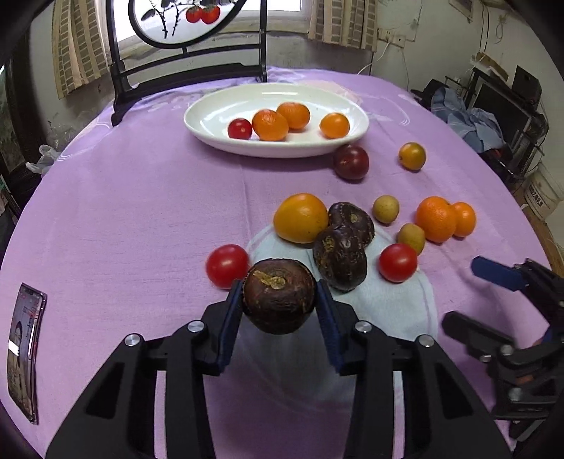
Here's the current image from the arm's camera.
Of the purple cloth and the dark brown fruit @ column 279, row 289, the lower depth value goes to the dark brown fruit.
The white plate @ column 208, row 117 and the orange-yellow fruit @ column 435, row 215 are 12.6 in apart.
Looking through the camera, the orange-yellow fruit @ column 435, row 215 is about 6.2 in away.
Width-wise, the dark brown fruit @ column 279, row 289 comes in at 1.4 in.
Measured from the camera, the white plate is 11.1 in away.
